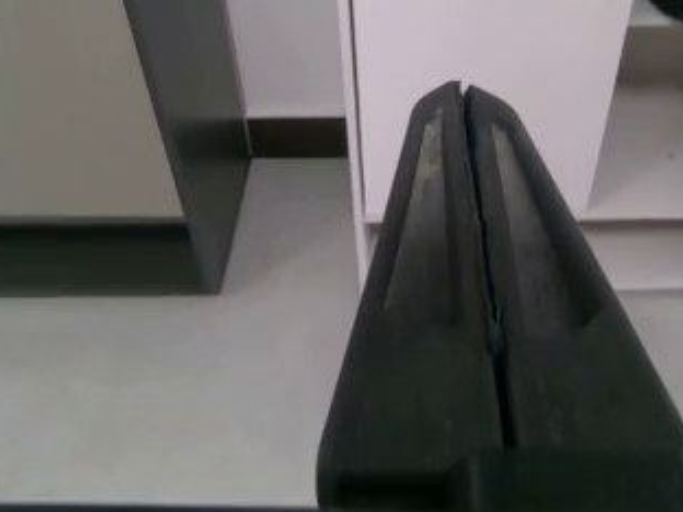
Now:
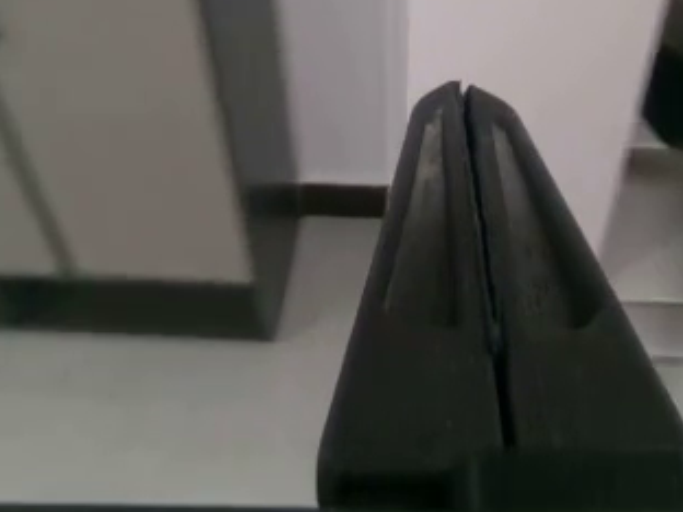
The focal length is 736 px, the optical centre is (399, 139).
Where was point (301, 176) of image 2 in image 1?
[247, 111]
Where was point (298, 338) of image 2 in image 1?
[249, 289]
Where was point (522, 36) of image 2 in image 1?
out of view
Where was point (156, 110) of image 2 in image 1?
out of view
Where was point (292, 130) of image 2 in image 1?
[234, 52]
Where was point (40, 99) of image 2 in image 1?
out of view
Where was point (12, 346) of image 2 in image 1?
out of view
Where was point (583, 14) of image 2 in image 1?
out of view
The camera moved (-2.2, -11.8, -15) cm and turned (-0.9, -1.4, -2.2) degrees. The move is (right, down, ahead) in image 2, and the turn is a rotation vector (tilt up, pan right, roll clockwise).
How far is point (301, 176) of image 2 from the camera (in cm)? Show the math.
Match in image 1: (247, 111)
Lens distortion: small
Corrected for the turn = (247, 111) rotated by (0.9, 1.4, 2.2) degrees = (267, 94)
Disparity in y = 94 - 176 = -82 px
Pixels from centre = 94 - 139 = -45 px
Depth = (focal length * move down - pixels from centre * move ahead) / disparity = (736 * (-11.8) - (-45) * (-15)) / (-82) = (-8684.8 - 675) / (-82) = -9359.8 / (-82) = 114.1 cm
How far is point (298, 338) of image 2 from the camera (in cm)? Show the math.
Match in image 1: (249, 289)
Lens distortion: small
Corrected for the turn = (249, 289) rotated by (0.9, 1.4, 2.2) degrees = (263, 271)
Disparity in y = 271 - 338 = -67 px
Pixels from centre = 271 - 139 = 132 px
Depth = (focal length * move down - pixels from centre * move ahead) / disparity = (736 * (-11.8) - 132 * (-15)) / (-67) = (-8684.8 - (-1980)) / (-67) = -6704.8 / (-67) = 100.1 cm
